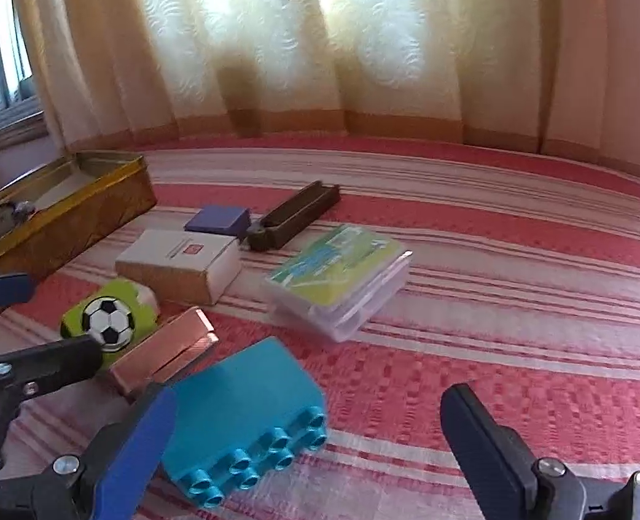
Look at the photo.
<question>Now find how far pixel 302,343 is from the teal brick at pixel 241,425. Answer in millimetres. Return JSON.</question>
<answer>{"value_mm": 77}</answer>
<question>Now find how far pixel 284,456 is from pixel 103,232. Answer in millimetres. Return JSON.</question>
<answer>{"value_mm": 279}</answer>
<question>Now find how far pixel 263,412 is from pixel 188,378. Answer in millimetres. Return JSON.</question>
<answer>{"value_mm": 34}</answer>
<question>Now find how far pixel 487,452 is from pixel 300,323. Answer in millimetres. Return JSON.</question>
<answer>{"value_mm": 140}</answer>
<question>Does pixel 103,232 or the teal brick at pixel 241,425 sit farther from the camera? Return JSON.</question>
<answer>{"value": "pixel 103,232"}</answer>
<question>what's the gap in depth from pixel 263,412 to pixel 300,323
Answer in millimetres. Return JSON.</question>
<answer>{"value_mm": 81}</answer>
